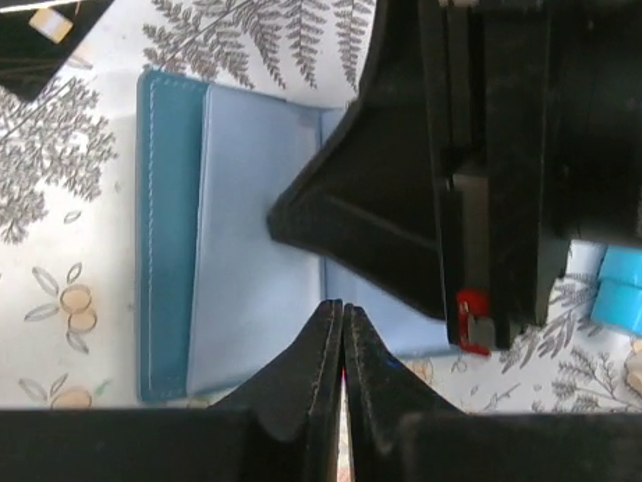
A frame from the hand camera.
pixel (x=564, y=179) or pixel (x=9, y=88) farther away ... pixel (x=9, y=88)
pixel (x=639, y=95) or pixel (x=18, y=289) farther away ... pixel (x=18, y=289)
pixel (x=461, y=162) observed depth (metres) ... 0.114
pixel (x=589, y=184) depth from viewpoint (metres) ... 0.102
camera depth of pixel (x=474, y=269) (metres) ... 0.120
distance pixel (x=589, y=184) to pixel (x=461, y=162) (metres) ... 0.026
pixel (x=564, y=179)–pixel (x=9, y=88) distance (metres) ... 0.176
